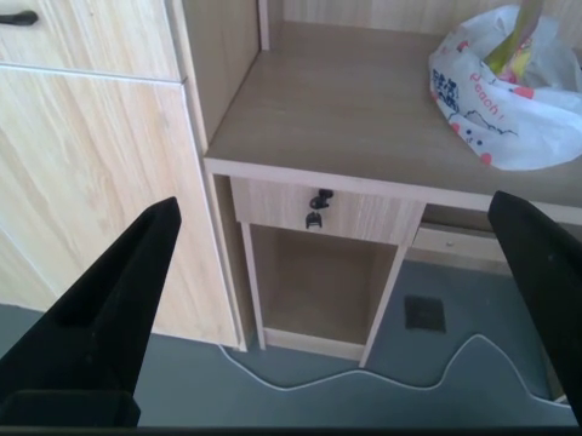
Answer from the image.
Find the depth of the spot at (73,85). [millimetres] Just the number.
471

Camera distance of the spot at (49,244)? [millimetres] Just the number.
723

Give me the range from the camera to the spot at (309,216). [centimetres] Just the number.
55.3

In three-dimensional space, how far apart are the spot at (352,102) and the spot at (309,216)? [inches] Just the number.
7.6

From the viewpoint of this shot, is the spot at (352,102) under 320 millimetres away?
No

